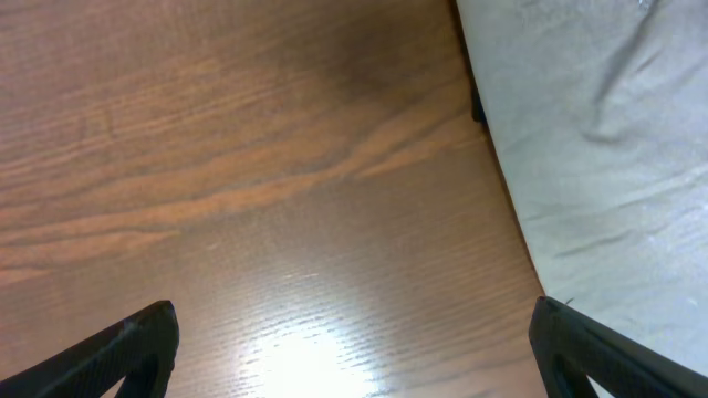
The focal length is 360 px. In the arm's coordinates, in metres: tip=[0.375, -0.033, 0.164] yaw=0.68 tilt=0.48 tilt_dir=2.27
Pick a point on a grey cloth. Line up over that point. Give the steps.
Grey cloth: at (591, 65)
Spot straight below the gripper: (354, 255)
Error right in the image: about 0.151 m
Error up in the image: about 0.126 m
Image right, in the arm's axes = (cos(yaw), sin(yaw)) = (cos(0.68), sin(0.68)) = (0.778, 0.629)
Image up, in the arm's axes = (-sin(yaw), cos(yaw)) = (-0.629, 0.778)
Move = error right * image right + error up * image up = 0.151 * (0.778, 0.629) + 0.126 * (-0.629, 0.778) = (0.038, 0.193) m
New position = tip + move = (0.375, -0.033) + (0.038, 0.193) = (0.413, 0.160) m
Distance to move = sqrt(0.038^2 + 0.193^2) = 0.197 m
Already lined up (within 0.02 m)? 0.197 >= 0.02, so no
